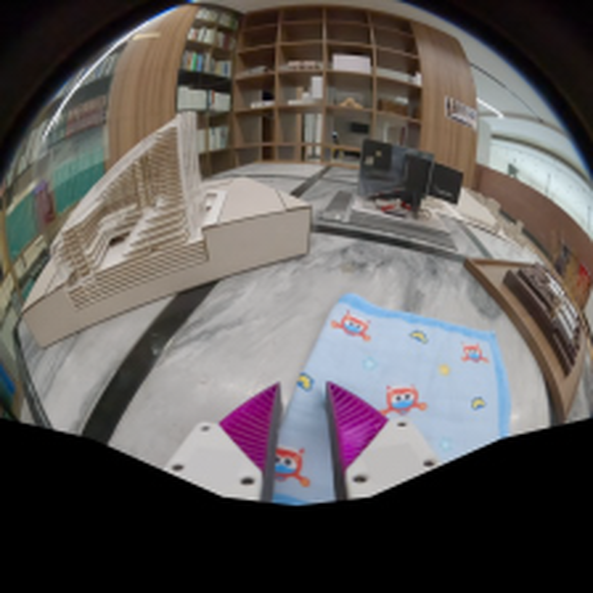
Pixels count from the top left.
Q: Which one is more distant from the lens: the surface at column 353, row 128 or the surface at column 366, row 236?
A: the surface at column 353, row 128
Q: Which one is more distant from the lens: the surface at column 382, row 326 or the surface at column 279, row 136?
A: the surface at column 279, row 136
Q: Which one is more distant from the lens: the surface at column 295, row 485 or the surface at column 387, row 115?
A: the surface at column 387, row 115
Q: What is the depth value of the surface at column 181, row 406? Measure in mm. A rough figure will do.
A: 179 mm
